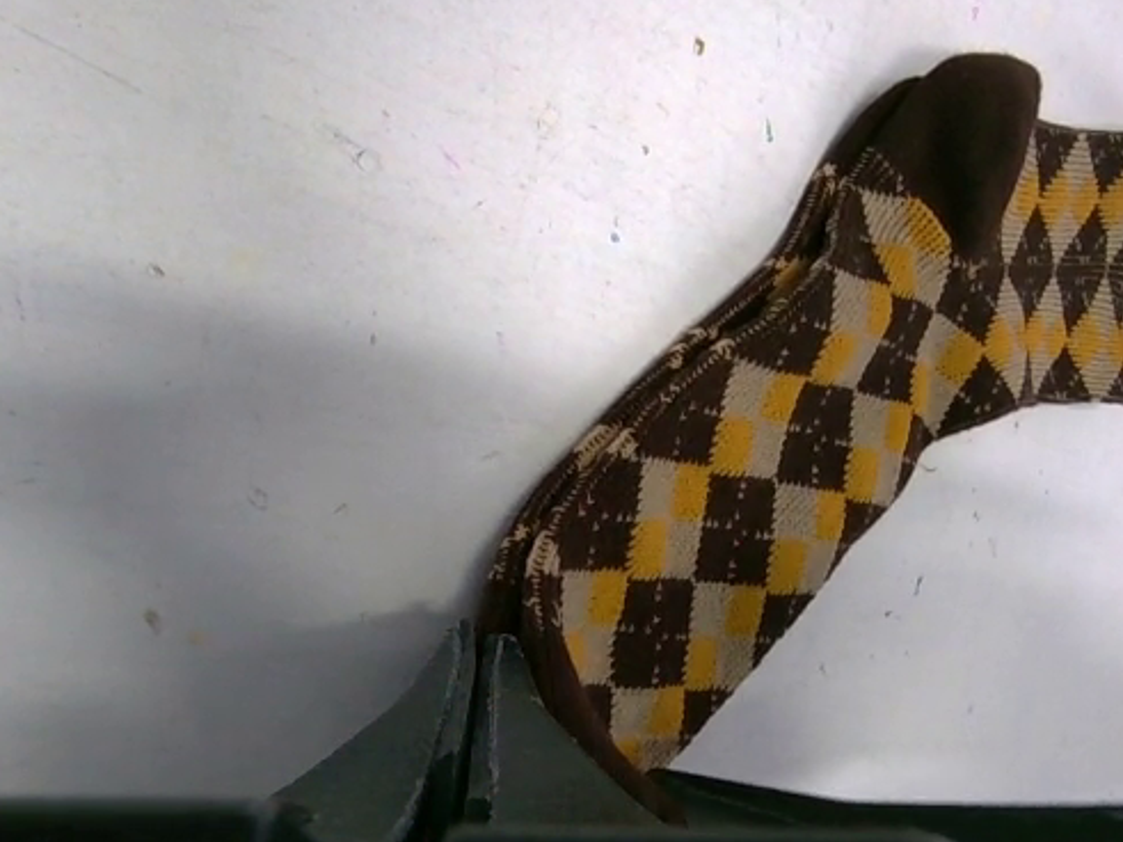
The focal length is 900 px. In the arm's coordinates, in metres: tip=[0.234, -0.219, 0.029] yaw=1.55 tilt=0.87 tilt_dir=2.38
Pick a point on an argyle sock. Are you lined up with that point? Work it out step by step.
Argyle sock: at (1014, 259)
Where the gripper would land, going straight down: (420, 618)
Gap right in the image: about 0.172 m
Gap up in the image: about 0.067 m
Image right, in the arm's axes = (cos(yaw), sin(yaw)) = (cos(1.55), sin(1.55)) = (0.021, 1.000)
Image up, in the arm's axes = (-sin(yaw), cos(yaw)) = (-1.000, 0.021)
Move = gap right * image right + gap up * image up = 0.172 * (0.021, 1.000) + 0.067 * (-1.000, 0.021) = (-0.063, 0.173) m
Target = tip + move = (0.234, -0.219) + (-0.063, 0.173) = (0.171, -0.046) m
Distance to move = sqrt((-0.063)^2 + 0.173^2) = 0.184 m
Lined up (within 0.02 m)? 0.184 >= 0.02, so no
